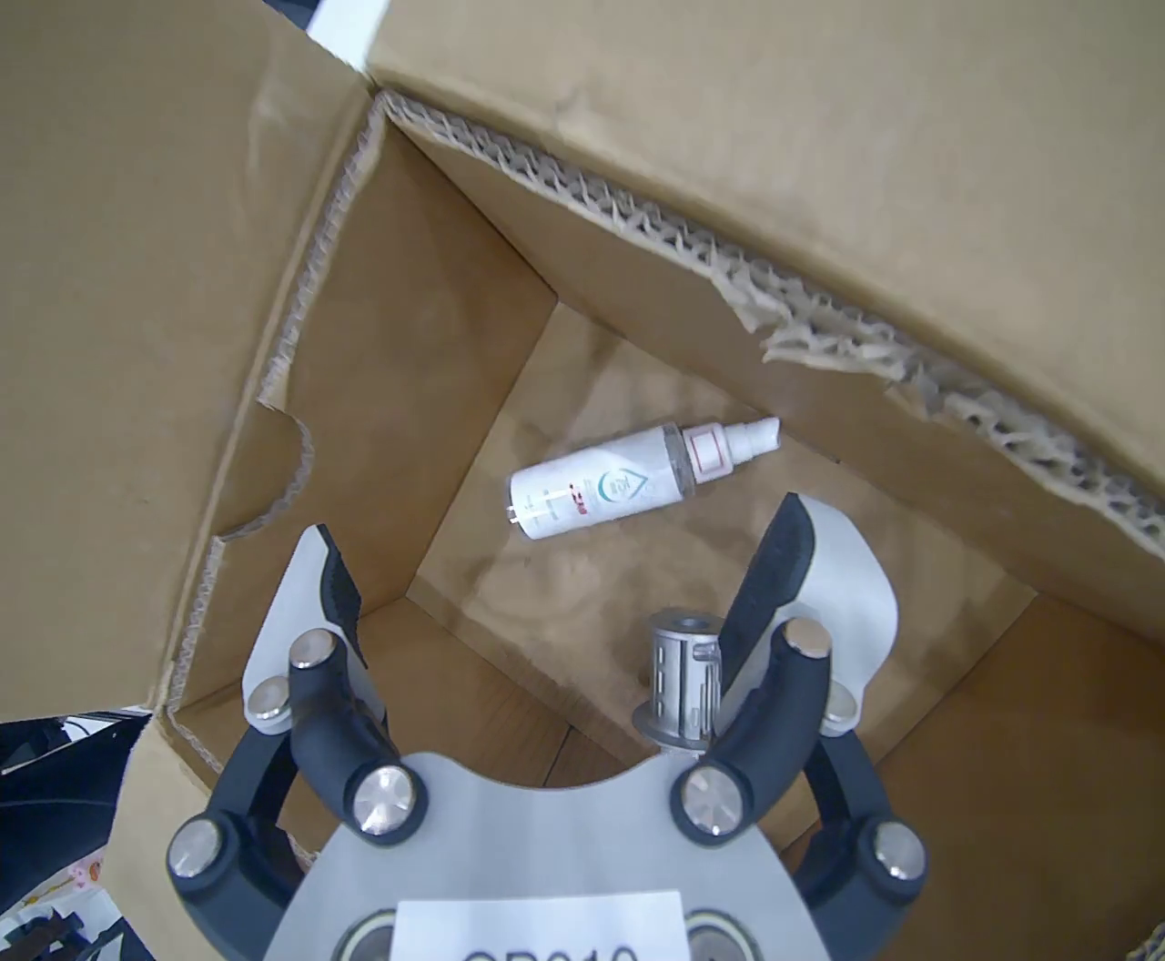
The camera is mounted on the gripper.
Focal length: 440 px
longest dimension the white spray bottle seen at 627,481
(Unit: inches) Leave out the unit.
5.5
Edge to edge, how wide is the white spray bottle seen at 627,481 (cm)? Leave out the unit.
3.8
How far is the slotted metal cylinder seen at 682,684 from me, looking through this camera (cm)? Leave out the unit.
20.7
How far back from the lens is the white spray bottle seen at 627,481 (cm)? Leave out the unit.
21.1
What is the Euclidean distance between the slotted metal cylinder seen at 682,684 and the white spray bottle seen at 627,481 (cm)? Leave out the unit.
9.9
